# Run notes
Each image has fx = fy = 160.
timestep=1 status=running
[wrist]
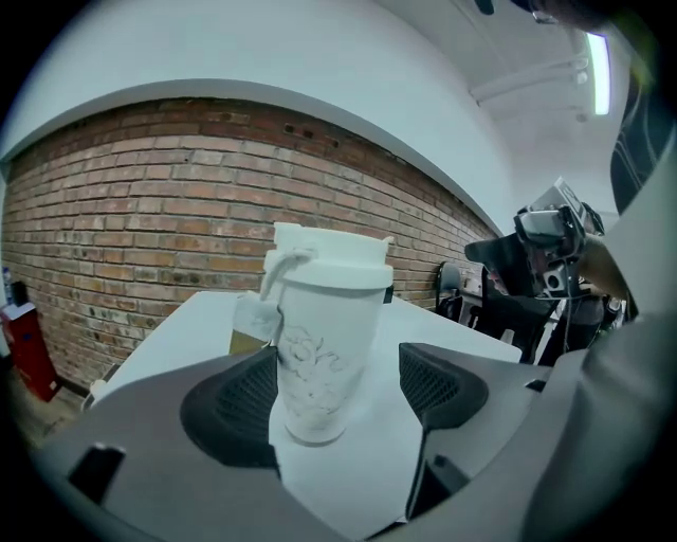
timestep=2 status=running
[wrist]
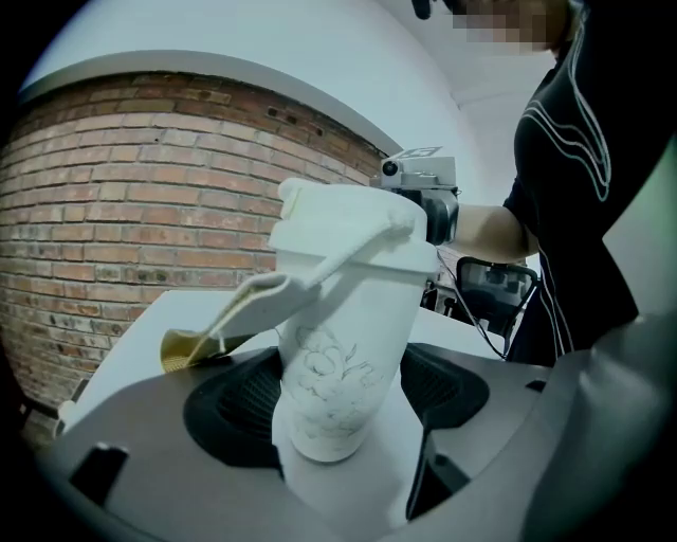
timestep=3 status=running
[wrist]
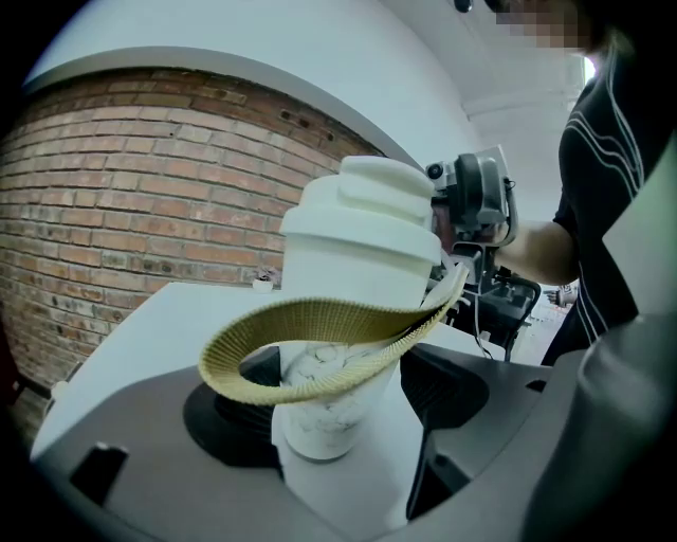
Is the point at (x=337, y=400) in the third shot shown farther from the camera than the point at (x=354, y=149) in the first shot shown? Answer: no
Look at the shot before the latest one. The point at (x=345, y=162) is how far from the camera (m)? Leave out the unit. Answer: 0.60
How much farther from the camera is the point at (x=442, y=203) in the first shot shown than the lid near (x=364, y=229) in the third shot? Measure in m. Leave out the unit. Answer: 0.85
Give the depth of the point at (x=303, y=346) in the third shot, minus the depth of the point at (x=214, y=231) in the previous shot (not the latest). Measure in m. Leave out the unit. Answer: -0.32
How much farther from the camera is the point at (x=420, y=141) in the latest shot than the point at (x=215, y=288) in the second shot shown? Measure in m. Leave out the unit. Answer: 0.23
